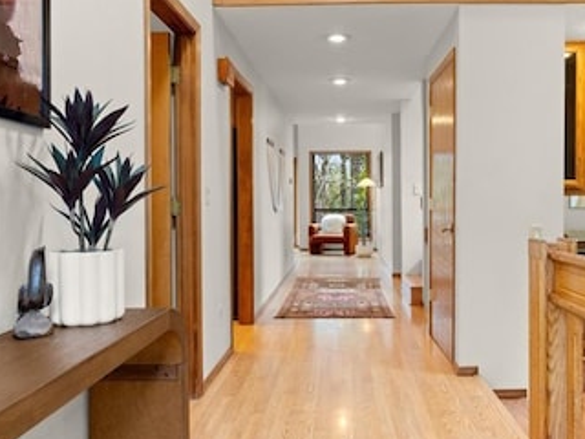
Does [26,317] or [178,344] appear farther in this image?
[178,344]

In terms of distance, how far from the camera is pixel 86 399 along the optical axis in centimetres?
194

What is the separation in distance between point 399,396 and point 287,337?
1.58 m

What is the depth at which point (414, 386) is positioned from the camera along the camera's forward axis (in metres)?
3.38

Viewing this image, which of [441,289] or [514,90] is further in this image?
[441,289]

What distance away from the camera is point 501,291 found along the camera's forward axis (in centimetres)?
346

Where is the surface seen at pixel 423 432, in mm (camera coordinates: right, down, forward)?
(625, 1009, 2734)

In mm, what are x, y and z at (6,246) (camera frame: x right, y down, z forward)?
(-697, 65, 1503)

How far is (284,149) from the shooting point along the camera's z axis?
8033 mm

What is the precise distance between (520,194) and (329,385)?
161 cm

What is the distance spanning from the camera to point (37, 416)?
3.46 feet

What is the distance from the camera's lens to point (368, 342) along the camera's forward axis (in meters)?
4.46

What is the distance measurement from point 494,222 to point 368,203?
10306 millimetres

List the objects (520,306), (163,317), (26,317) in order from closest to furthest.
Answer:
(26,317)
(163,317)
(520,306)

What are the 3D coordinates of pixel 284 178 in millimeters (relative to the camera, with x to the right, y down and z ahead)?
(-89, -558, 7949)

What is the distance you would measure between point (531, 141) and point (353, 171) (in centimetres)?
1040

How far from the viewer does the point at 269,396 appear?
3318 millimetres

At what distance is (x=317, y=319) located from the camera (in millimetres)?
5372

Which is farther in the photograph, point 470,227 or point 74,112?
point 470,227

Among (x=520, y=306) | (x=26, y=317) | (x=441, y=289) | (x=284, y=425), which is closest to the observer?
(x=26, y=317)

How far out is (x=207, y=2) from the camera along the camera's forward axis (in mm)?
3513

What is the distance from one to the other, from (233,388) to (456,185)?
180 cm

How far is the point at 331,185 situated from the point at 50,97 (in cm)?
1227
